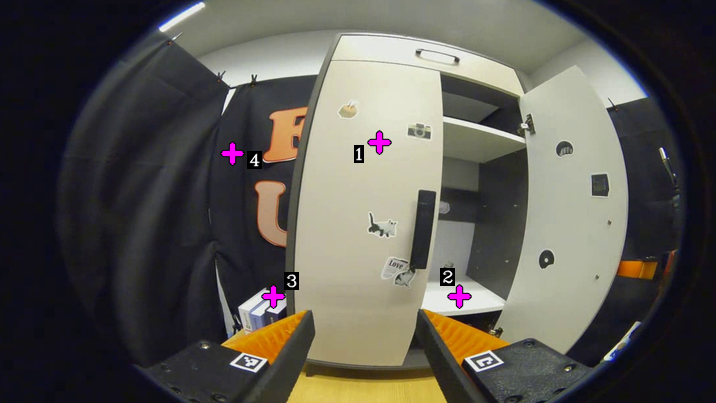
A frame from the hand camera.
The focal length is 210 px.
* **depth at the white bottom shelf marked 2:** 45.6cm
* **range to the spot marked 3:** 51.8cm
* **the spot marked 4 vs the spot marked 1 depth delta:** 52.6cm
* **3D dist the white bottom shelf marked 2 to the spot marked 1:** 48.2cm
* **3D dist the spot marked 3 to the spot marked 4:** 80.9cm
